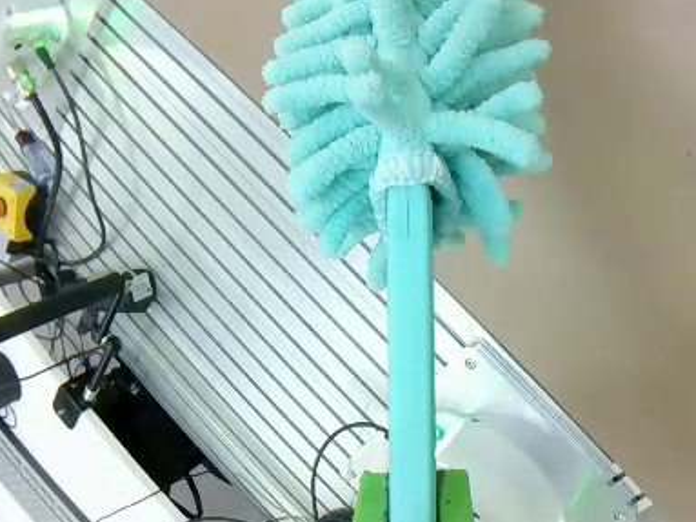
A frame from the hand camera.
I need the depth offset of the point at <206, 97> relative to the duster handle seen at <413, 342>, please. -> 22 inches behind.
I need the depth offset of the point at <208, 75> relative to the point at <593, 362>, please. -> 11 inches behind.
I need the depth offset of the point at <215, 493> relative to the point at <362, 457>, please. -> 6 inches behind.
